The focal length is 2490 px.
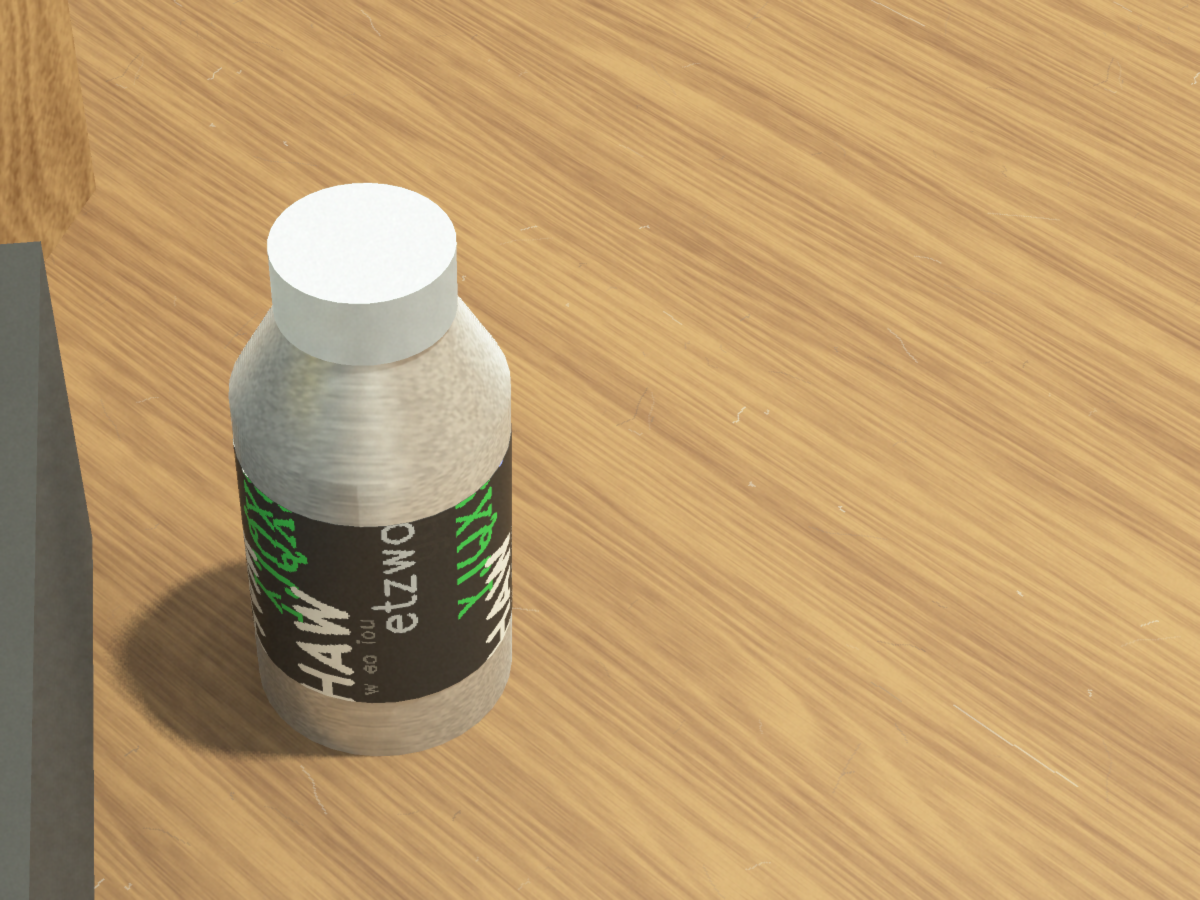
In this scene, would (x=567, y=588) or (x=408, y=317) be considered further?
(x=567, y=588)

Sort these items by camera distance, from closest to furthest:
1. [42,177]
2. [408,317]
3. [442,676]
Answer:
[408,317]
[442,676]
[42,177]

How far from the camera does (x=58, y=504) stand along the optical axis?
422 millimetres

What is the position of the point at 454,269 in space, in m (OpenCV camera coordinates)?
(-0.023, -0.029, 0.396)

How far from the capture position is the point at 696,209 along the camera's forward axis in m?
0.563

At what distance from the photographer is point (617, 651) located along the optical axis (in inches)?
18.42

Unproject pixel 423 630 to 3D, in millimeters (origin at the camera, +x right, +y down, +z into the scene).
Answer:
(-30, 31, 427)

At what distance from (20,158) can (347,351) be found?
16.0cm

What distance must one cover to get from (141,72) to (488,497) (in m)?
0.223

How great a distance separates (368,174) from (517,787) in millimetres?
180

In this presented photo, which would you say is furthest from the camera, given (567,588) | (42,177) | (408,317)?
(42,177)

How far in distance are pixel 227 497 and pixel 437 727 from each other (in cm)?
7.7

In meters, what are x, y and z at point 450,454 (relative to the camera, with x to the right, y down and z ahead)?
(-0.024, 0.001, 0.403)

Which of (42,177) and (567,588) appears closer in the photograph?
(567,588)

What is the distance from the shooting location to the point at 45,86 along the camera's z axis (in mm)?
526

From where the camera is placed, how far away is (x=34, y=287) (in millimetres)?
423

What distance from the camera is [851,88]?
23.52 inches

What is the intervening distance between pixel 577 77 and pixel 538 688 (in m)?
0.192

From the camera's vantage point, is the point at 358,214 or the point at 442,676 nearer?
the point at 358,214

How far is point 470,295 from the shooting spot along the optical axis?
540 millimetres

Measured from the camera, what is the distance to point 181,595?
47.6 cm

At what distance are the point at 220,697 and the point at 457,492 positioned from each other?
77 mm

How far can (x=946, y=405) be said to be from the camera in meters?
0.518
